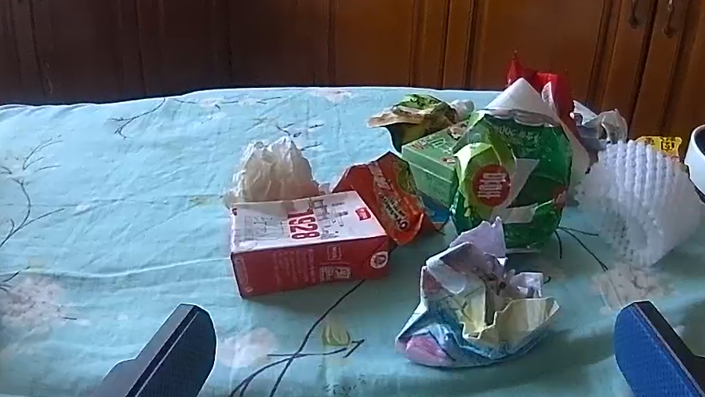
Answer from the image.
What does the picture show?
A pile of used packets, small boxes and white foam netting sits on a patterned cloth in front of wooden cabinets, with two gripper fingers at the bottom.
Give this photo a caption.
Empty packaging and crumpled wrappers lie on a flowery cloth, with gripper jaws in the foreground.
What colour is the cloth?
Light blue-green
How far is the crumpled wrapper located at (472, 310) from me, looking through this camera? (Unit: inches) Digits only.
8.8
